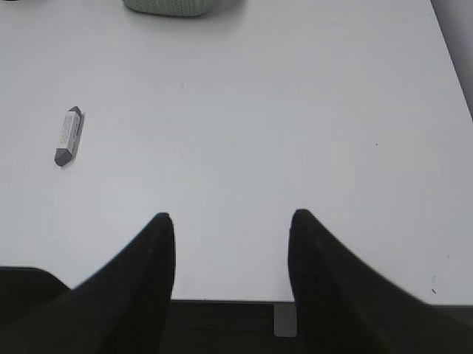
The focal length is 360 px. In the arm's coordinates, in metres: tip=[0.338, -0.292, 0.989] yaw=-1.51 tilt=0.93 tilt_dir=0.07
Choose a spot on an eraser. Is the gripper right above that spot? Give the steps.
Eraser: pixel (66, 151)
Going straight down, the gripper lands at: (233, 315)
Error right in the image ≈ -0.159 m
Error up in the image ≈ 0.149 m
Image right, in the arm's axes = (cos(yaw), sin(yaw)) = (cos(-1.51), sin(-1.51)) = (0.061, -0.998)
Image up, in the arm's axes = (-sin(yaw), cos(yaw)) = (0.998, 0.061)
Move = error right * image right + error up * image up = -0.159 * (0.061, -0.998) + 0.149 * (0.998, 0.061) = (0.139, 0.168) m
Goal = tip + move = (0.338, -0.292) + (0.139, 0.168) = (0.477, -0.124) m
Distance to move = sqrt(0.139^2 + 0.168^2) = 0.218 m
Lined up (within 0.02 m)? 0.218 >= 0.02, so no
